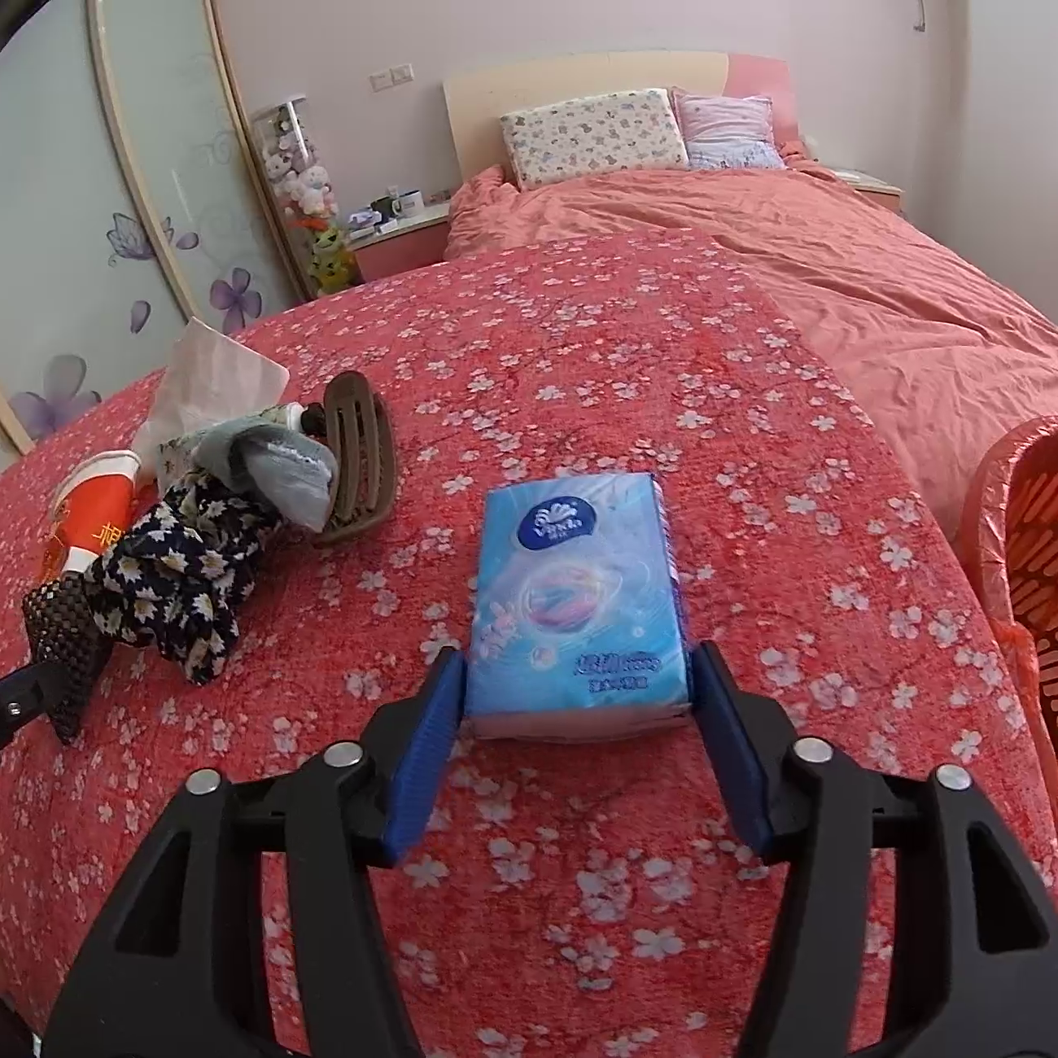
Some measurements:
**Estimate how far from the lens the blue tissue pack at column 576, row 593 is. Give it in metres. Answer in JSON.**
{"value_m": 0.119}

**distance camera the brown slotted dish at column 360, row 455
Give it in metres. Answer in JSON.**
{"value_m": 0.172}

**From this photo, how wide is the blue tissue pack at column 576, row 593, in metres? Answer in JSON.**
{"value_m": 0.049}

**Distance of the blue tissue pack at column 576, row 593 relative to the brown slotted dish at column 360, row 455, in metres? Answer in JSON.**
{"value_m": 0.106}

